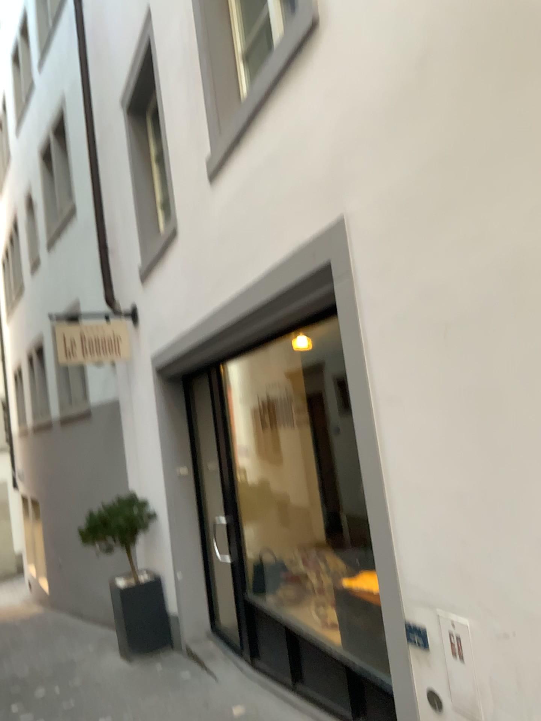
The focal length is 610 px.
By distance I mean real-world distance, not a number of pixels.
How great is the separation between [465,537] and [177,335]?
3.08m

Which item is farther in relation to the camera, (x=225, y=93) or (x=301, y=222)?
(x=225, y=93)

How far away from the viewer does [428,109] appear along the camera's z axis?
183 centimetres

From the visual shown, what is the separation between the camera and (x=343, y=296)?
238 cm

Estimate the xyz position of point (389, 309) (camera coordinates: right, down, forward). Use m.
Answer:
(0.41, -0.15, 2.09)

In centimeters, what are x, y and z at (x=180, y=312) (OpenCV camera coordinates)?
(-66, -30, 450)

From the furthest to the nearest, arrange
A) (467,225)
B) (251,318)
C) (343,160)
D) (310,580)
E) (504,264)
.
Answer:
(310,580)
(251,318)
(343,160)
(467,225)
(504,264)

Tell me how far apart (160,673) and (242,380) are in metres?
2.40

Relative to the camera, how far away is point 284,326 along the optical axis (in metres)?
3.22

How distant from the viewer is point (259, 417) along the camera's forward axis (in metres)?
4.79

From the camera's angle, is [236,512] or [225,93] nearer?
[225,93]

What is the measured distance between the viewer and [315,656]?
3.50m

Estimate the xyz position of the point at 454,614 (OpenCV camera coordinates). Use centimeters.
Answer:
(58, 82, 191)

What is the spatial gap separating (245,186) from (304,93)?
80 centimetres

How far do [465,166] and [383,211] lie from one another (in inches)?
15.9

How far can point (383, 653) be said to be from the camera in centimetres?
292

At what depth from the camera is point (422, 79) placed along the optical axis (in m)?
1.84

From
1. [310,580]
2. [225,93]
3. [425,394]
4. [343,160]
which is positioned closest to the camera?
[425,394]

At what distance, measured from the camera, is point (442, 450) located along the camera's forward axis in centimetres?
190

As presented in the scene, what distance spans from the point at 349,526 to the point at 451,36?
13.0 feet

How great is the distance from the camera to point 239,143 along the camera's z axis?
332cm

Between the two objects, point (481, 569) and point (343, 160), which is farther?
point (343, 160)

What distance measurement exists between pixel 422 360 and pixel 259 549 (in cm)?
314
